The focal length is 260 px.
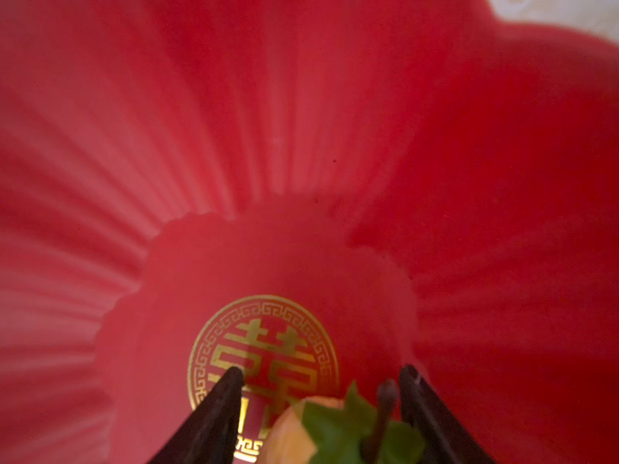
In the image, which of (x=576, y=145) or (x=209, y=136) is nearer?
(x=576, y=145)

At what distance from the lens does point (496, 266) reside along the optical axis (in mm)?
80

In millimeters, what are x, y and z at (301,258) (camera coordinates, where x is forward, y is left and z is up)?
(104, 3, -10)

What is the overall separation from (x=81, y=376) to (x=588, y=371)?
0.168m

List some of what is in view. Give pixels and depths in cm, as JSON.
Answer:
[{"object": "green-leafed plastic strawberry", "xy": [289, 435], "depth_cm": 7.0}]

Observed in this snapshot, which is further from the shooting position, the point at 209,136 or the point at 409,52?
the point at 209,136

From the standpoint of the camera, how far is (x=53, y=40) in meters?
0.070

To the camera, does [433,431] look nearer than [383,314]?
Yes

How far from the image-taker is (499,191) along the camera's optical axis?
0.242 ft

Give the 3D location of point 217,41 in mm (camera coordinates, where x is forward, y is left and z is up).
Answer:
(75, 26, 50)

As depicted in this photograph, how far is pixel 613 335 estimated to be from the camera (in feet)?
0.204

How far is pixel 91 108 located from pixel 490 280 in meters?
0.133

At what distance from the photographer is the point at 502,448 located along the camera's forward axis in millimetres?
82

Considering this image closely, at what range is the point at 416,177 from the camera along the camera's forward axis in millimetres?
85

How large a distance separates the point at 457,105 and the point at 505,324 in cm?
6.5

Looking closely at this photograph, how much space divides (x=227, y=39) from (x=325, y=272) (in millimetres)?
78

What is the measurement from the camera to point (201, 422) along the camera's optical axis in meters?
0.069

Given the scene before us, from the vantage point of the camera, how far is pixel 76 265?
9.9 cm
